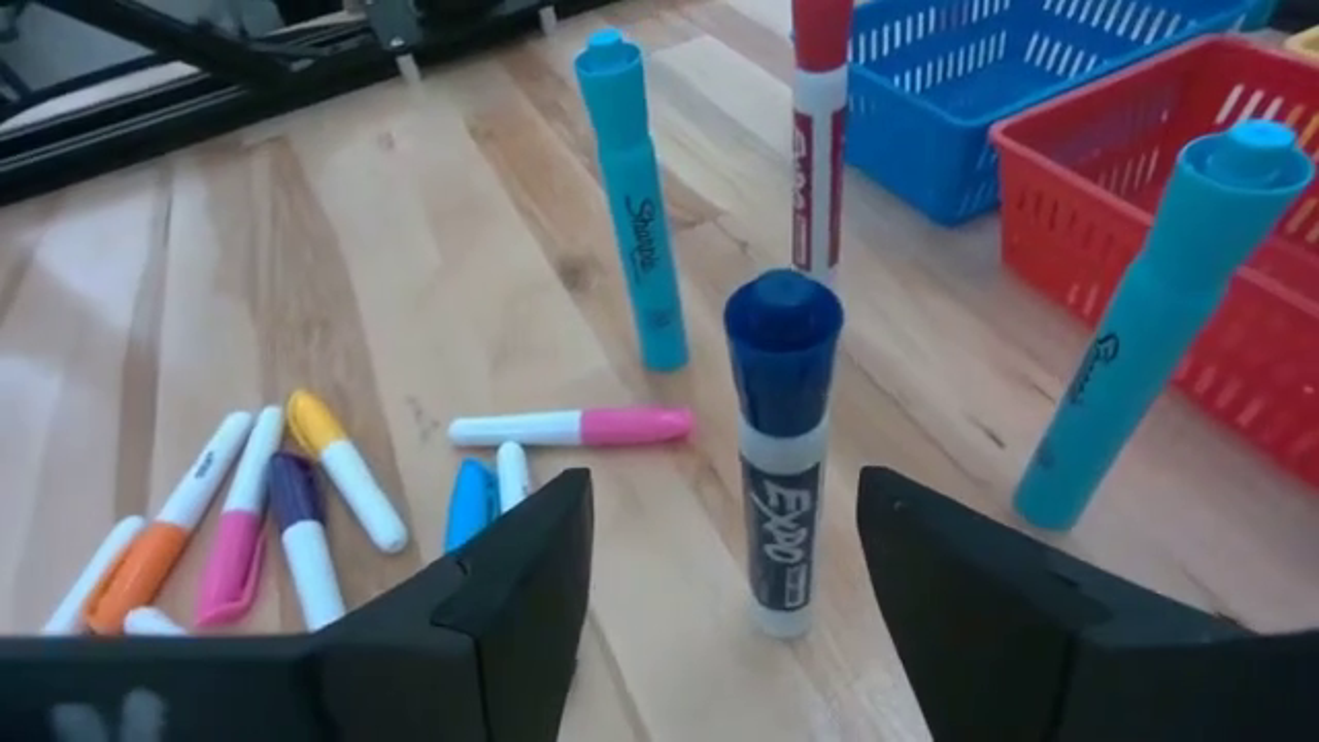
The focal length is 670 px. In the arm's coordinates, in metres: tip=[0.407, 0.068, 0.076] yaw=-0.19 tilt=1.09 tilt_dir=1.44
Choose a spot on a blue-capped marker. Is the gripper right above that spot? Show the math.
Blue-capped marker: at (1243, 172)
Spot straight below the gripper: (742, 672)
Error right in the image: about 0.090 m
Error up in the image: about 0.040 m
Image right, in the arm's axes = (cos(yaw), sin(yaw)) = (cos(-0.19), sin(-0.19)) = (0.982, -0.189)
Image up, in the arm's axes = (-sin(yaw), cos(yaw)) = (0.189, 0.982)
Move = error right * image right + error up * image up = 0.090 * (0.982, -0.189) + 0.040 * (0.189, 0.982) = (0.096, 0.022) m
Goal = tip + move = (0.407, 0.068) + (0.096, 0.022) = (0.503, 0.090) m
Distance to move = sqrt(0.096^2 + 0.022^2) = 0.098 m
Lined up (within 0.02 m)? 0.098 >= 0.02, so no
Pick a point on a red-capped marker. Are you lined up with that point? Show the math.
Red-capped marker: at (817, 81)
Spot straight below the gripper: (742, 672)
Error right in the image: about 0.037 m
Error up in the image: about 0.143 m
Image right, in the arm's axes = (cos(yaw), sin(yaw)) = (cos(-0.19), sin(-0.19)) = (0.982, -0.189)
Image up, in the arm's axes = (-sin(yaw), cos(yaw)) = (0.189, 0.982)
Move = error right * image right + error up * image up = 0.037 * (0.982, -0.189) + 0.143 * (0.189, 0.982) = (0.063, 0.133) m
Goal = tip + move = (0.407, 0.068) + (0.063, 0.133) = (0.470, 0.201) m
Distance to move = sqrt(0.063^2 + 0.133^2) = 0.147 m
Lined up (within 0.02 m)? 0.147 >= 0.02, so no
